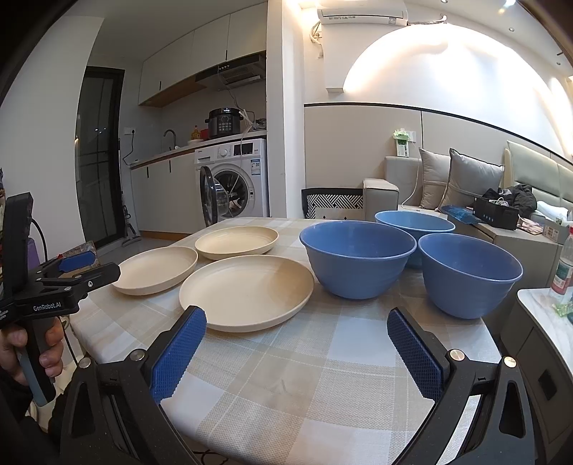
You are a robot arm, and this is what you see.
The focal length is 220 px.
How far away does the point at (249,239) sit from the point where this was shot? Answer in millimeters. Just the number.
561
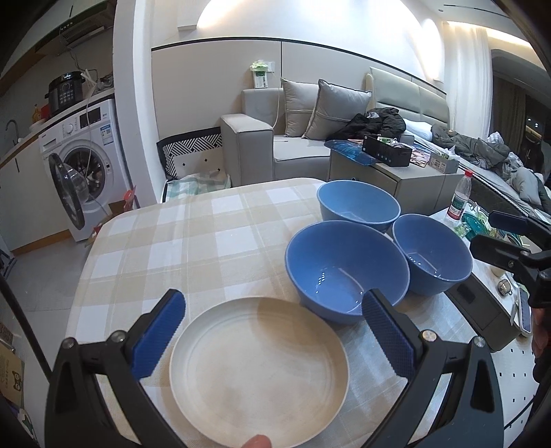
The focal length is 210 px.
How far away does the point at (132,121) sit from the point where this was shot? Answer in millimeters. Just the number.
859
